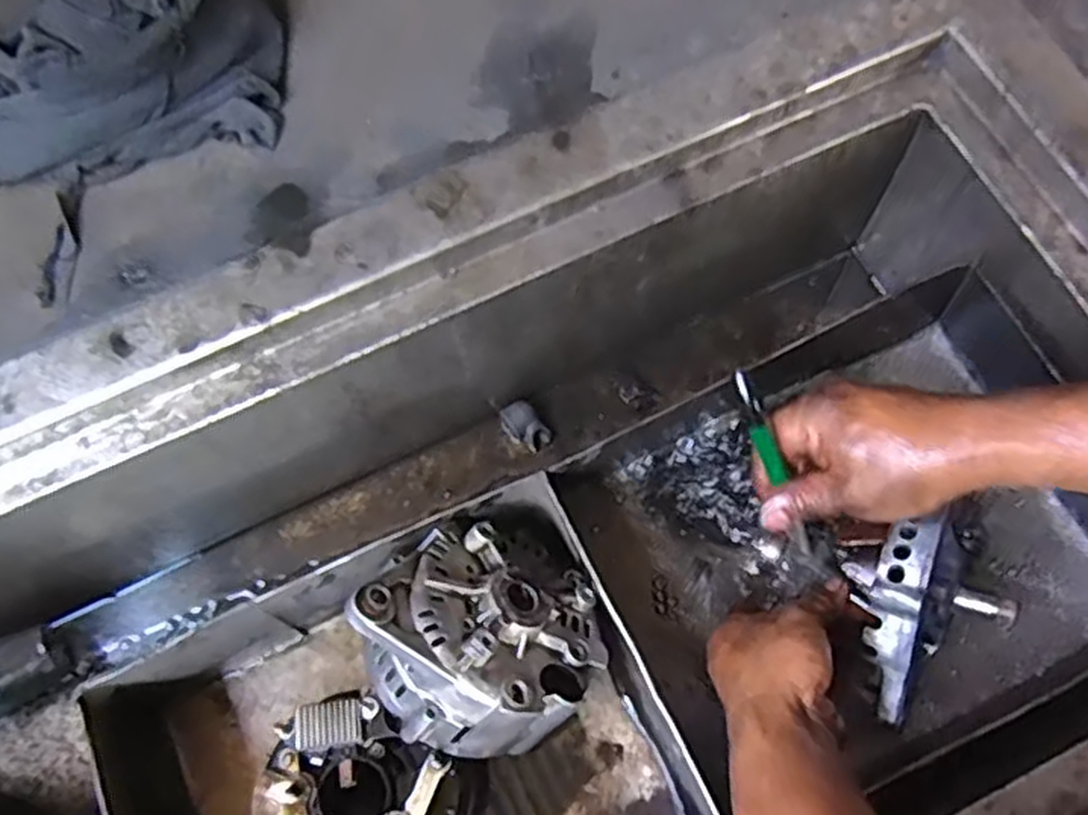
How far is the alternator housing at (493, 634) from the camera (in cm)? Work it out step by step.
Endpoints: (389, 717), (574, 564)
Actual span ≈ 15.5 cm
Span in pixels = sqrt((574 - 389)^2 + (717 - 564)^2) = 240 px
Focal length ≈ 850 px
Depth = focal length * actual span / span in pixels = 850 * 15.5 / 240 = 54.9 cm
